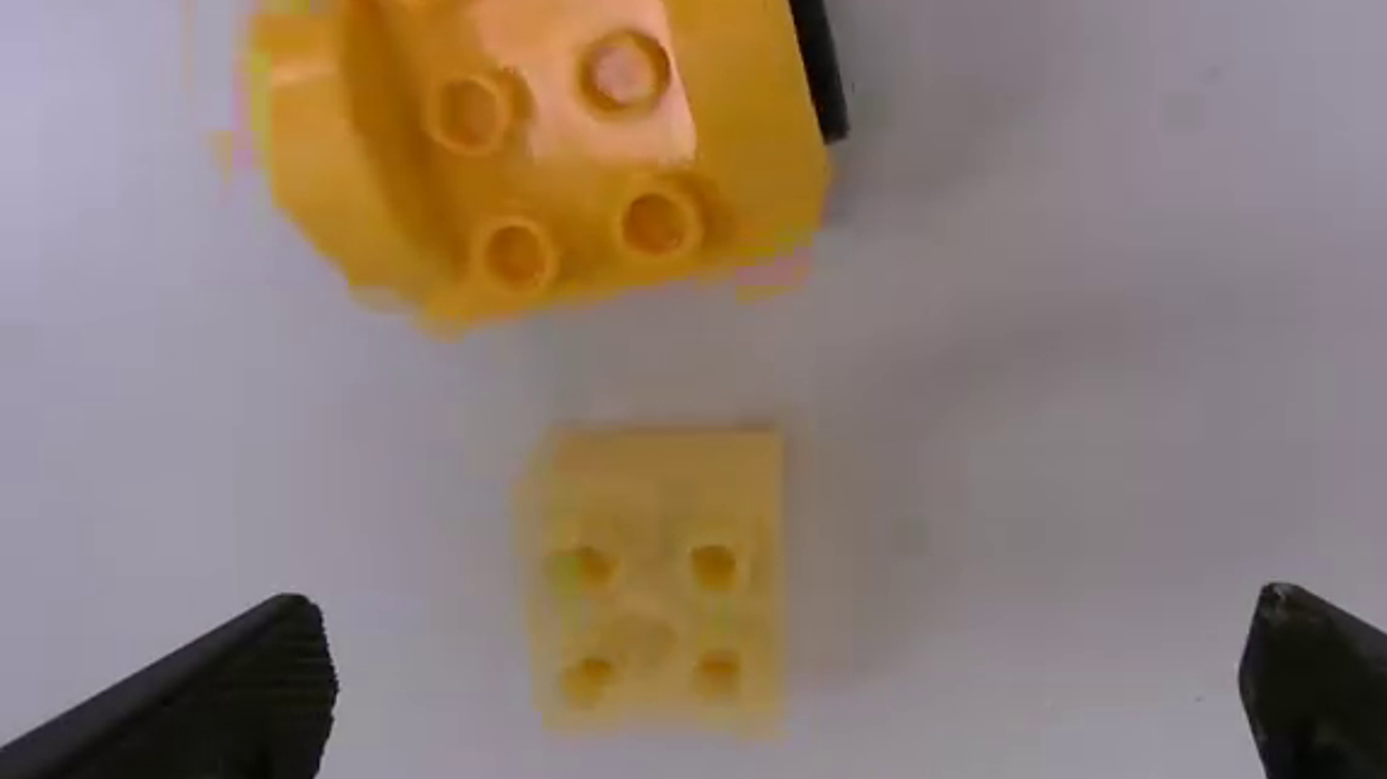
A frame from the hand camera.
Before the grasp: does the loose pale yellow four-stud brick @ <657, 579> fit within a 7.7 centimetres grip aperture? yes
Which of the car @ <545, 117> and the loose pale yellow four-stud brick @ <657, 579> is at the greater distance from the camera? the loose pale yellow four-stud brick
